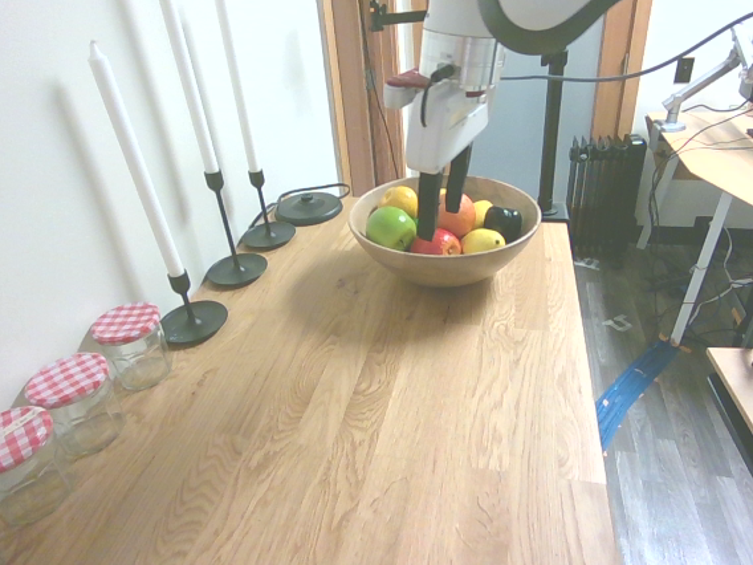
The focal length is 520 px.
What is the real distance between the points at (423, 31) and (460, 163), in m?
0.174
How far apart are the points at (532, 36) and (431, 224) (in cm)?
24.8
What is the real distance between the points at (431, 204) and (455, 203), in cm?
10.1
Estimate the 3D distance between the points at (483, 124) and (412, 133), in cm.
17.1
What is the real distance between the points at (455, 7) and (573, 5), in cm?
14.4
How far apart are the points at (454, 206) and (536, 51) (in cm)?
28.2
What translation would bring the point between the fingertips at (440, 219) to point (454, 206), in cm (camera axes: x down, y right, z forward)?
-1.9, 2.0, 2.9
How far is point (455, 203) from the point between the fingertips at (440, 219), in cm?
4.1
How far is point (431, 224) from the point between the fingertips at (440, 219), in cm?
5.2
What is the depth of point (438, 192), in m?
0.575
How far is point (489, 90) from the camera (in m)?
0.635
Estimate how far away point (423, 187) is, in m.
0.578
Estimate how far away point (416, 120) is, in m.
0.506
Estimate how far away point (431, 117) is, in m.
0.500
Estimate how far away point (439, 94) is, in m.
0.501
